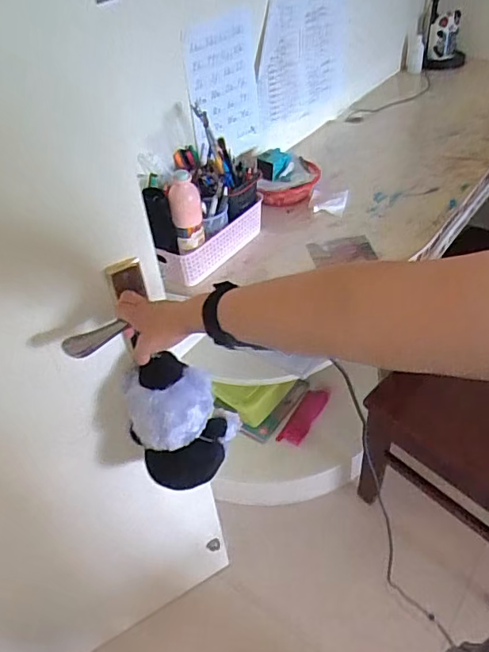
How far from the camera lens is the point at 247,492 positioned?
56.40 inches

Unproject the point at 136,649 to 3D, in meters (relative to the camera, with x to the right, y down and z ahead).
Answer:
(-0.249, 0.745, 1.192)

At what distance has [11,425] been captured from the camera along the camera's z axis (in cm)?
75.1

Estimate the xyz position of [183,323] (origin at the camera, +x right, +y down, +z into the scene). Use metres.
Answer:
(-0.072, -0.003, 0.599)

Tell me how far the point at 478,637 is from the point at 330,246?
993 mm

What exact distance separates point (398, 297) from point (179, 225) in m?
0.57

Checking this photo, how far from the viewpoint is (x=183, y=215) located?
884 mm

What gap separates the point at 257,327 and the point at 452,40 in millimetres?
1871

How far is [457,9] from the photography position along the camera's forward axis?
5.715 ft

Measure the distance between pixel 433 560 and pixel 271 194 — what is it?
0.98 meters

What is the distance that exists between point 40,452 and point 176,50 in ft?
2.23

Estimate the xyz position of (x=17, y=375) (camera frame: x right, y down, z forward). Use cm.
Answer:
(-31.9, 6.9, 71.6)

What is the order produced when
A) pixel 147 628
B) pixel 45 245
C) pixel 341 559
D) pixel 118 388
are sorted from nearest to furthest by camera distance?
pixel 45 245, pixel 118 388, pixel 147 628, pixel 341 559

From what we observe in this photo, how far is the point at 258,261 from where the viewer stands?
1.05m

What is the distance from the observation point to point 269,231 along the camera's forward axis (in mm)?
1090

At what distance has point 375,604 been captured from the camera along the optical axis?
1292 mm

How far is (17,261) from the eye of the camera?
616 mm

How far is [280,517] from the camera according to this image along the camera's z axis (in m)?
1.44

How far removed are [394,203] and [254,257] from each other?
0.36 meters

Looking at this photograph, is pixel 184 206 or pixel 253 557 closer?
pixel 184 206

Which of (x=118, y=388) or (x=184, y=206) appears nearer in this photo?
(x=118, y=388)

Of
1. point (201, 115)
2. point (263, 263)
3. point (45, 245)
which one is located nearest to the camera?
point (45, 245)

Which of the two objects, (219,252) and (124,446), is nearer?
(124,446)
